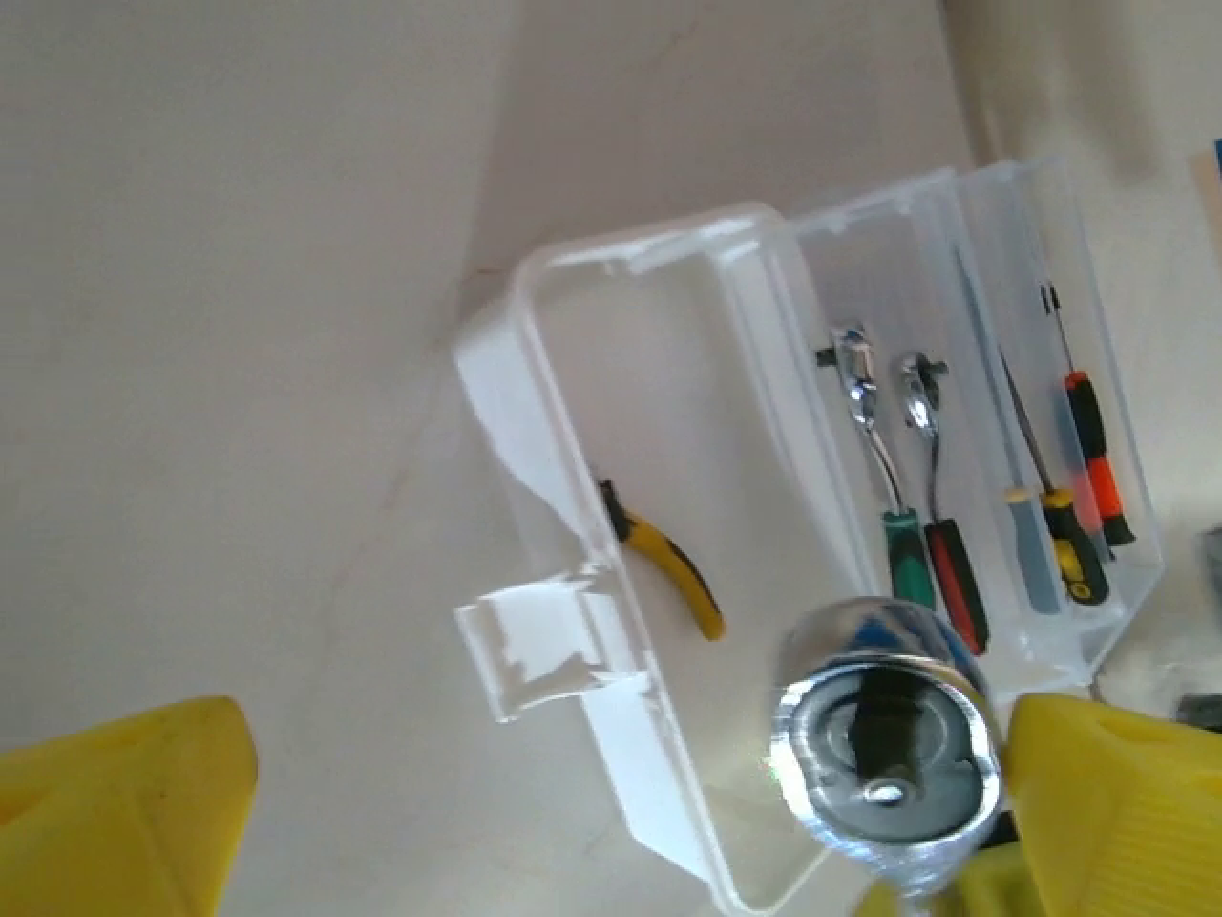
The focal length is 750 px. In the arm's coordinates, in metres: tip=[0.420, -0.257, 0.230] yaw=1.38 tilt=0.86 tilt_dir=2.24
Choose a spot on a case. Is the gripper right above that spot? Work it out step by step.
Case: at (543, 400)
Spot straight below the gripper: (265, 641)
Offset right in the image: about 0.068 m
Offset up in the image: about 0.079 m
Image right, in the arm's axes = (cos(yaw), sin(yaw)) = (cos(1.38), sin(1.38)) = (0.190, 0.982)
Image up, in the arm's axes = (-sin(yaw), cos(yaw)) = (-0.982, 0.190)
Move = offset right * image right + offset up * image up = 0.068 * (0.190, 0.982) + 0.079 * (-0.982, 0.190) = (-0.065, 0.082) m
New position = tip + move = (0.420, -0.257) + (-0.065, 0.082) = (0.355, -0.175) m
Distance to move = sqrt((-0.065)^2 + 0.082^2) = 0.105 m
Lined up (within 0.02 m)? 0.105 >= 0.02, so no
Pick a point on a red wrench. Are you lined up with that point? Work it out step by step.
Red wrench: at (955, 575)
Spot straight below the gripper: (265, 641)
Offset right in the image: about 0.284 m
Offset up in the image: about 0.018 m
Image right, in the arm's axes = (cos(yaw), sin(yaw)) = (cos(1.38), sin(1.38)) = (0.190, 0.982)
Image up, in the arm's axes = (-sin(yaw), cos(yaw)) = (-0.982, 0.190)
Move = offset right * image right + offset up * image up = 0.284 * (0.190, 0.982) + 0.018 * (-0.982, 0.190) = (0.036, 0.282) m
New position = tip + move = (0.420, -0.257) + (0.036, 0.282) = (0.456, 0.025) m
Distance to move = sqrt(0.036^2 + 0.282^2) = 0.284 m
Lined up (within 0.02 m)? 0.284 >= 0.02, so no
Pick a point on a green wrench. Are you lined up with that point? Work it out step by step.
Green wrench: at (898, 545)
Spot straight below the gripper: (265, 641)
Offset right in the image: about 0.240 m
Offset up in the image: about 0.032 m
Image right, in the arm's axes = (cos(yaw), sin(yaw)) = (cos(1.38), sin(1.38)) = (0.190, 0.982)
Image up, in the arm's axes = (-sin(yaw), cos(yaw)) = (-0.982, 0.190)
Move = offset right * image right + offset up * image up = 0.240 * (0.190, 0.982) + 0.032 * (-0.982, 0.190) = (0.014, 0.242) m
New position = tip + move = (0.420, -0.257) + (0.014, 0.242) = (0.434, -0.015) m
Distance to move = sqrt(0.014^2 + 0.242^2) = 0.242 m
Lined up (within 0.02 m)? 0.242 >= 0.02, so no
